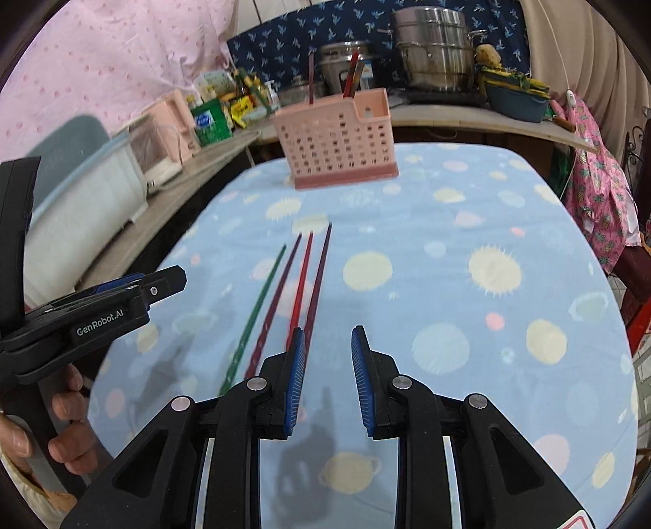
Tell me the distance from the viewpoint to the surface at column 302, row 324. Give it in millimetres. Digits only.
238

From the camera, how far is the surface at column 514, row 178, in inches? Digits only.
12.7

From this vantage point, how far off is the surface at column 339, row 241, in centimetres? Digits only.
30.7

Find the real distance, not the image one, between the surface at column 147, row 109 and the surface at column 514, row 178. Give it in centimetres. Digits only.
97.1

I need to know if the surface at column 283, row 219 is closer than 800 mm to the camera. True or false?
True

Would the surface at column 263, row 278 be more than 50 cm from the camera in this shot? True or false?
False

